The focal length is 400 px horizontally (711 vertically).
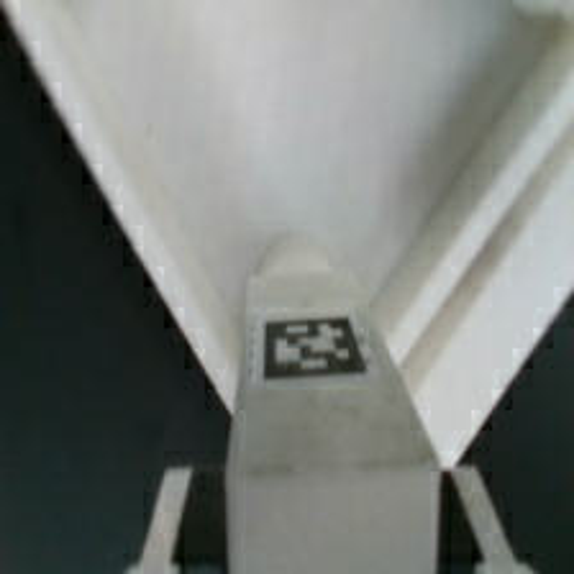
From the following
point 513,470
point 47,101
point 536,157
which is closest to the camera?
point 536,157

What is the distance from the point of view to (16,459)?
0.163 m

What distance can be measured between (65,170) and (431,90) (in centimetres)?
13.6

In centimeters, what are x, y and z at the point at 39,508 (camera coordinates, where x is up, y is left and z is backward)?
(-5.2, 10.3, -16.6)

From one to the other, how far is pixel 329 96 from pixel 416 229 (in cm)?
4.4

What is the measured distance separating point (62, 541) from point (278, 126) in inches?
5.14

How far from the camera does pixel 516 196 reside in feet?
0.418

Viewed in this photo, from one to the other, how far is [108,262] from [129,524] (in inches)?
2.44

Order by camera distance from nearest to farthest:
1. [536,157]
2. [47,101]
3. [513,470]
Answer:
[536,157]
[47,101]
[513,470]

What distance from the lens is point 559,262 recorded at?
129mm

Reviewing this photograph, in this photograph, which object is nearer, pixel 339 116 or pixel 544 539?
pixel 339 116

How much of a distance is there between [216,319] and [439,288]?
0.075 metres

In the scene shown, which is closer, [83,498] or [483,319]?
[483,319]

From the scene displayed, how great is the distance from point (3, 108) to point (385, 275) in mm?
146

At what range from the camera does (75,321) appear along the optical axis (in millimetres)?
157

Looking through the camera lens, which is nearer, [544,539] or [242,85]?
[242,85]

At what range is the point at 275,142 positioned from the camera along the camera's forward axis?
0.492ft

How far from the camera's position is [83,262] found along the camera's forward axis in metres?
0.154

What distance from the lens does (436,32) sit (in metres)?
0.147

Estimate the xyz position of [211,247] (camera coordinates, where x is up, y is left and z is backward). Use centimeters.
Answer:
(0.8, 3.0, -15.4)

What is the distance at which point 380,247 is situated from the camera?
156 millimetres

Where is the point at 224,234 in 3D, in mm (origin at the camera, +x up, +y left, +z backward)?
(10, 25, -153)

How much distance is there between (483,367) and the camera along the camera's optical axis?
132 millimetres
